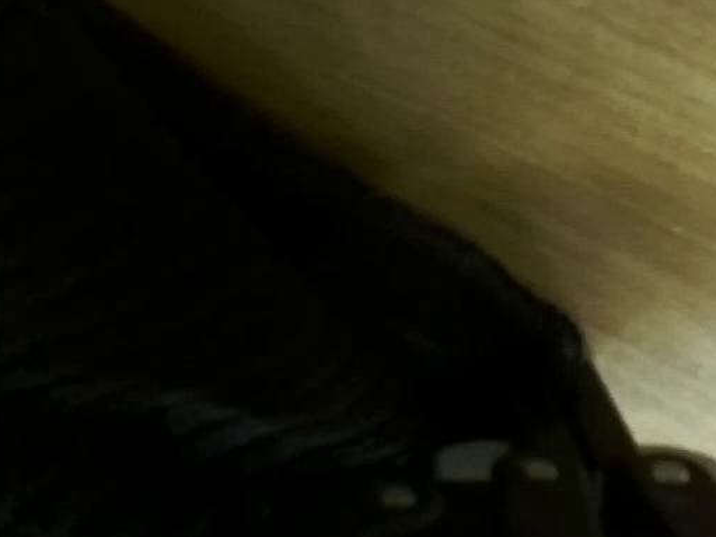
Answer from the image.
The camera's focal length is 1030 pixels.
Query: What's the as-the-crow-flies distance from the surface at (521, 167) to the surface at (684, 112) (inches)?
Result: 1.0 inches or so.
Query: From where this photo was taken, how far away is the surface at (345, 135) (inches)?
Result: That's 6.8 inches.
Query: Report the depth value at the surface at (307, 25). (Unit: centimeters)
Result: Looks like 16.4 centimeters.
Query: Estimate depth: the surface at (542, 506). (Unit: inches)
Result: The camera is 4.5 inches from the surface at (542, 506).
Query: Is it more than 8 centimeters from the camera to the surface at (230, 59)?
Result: Yep.
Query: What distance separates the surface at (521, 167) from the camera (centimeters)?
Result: Somewhere near 16.3 centimeters.
